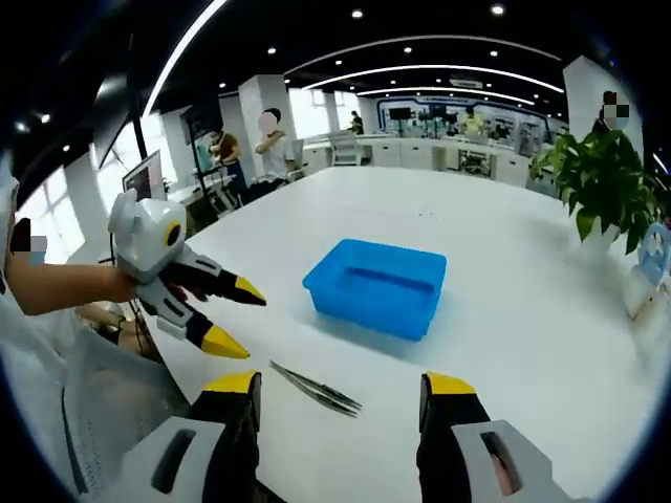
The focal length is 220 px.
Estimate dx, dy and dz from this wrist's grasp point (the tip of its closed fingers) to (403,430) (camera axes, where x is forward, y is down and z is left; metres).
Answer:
(0.036, 0.093, -0.057)

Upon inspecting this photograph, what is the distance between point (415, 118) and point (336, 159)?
9.569 ft

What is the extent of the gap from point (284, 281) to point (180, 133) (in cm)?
460.5

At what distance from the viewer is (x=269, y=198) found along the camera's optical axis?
822 millimetres

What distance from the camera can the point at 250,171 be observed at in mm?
4041

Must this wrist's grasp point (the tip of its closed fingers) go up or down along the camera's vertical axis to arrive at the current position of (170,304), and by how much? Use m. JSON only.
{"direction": "up", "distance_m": 0.029}

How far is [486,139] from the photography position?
9.118ft

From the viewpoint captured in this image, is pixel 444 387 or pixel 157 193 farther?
pixel 157 193

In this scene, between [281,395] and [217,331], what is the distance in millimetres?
107

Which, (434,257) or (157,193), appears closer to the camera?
(434,257)

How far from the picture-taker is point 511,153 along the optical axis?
1.620 meters

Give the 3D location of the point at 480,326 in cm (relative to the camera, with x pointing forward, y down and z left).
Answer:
(23.9, 7.9, -18.5)

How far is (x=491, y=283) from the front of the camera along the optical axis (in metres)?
0.295

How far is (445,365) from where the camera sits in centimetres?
20.9

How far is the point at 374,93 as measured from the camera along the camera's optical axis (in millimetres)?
4762

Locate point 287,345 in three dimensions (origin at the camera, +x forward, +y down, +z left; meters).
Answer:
(0.265, 0.101, 0.065)

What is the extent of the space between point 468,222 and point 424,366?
0.396 metres

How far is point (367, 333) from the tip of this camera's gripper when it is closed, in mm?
145

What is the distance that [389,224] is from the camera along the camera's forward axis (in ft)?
1.624

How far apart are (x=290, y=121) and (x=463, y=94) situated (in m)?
4.076

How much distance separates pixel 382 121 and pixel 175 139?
525.9 cm

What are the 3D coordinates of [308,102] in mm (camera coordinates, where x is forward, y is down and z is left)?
(4277, -3992, 726)

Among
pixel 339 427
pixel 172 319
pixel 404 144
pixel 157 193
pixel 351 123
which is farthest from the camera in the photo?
pixel 351 123

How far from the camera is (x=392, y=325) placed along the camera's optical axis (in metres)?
0.245

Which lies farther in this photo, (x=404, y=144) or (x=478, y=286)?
(x=404, y=144)

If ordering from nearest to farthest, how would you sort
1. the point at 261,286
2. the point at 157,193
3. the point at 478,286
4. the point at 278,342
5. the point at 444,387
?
1. the point at 444,387
2. the point at 278,342
3. the point at 478,286
4. the point at 261,286
5. the point at 157,193

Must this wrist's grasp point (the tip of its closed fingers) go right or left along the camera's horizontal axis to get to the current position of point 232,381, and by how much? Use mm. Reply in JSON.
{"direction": "left", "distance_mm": 54}
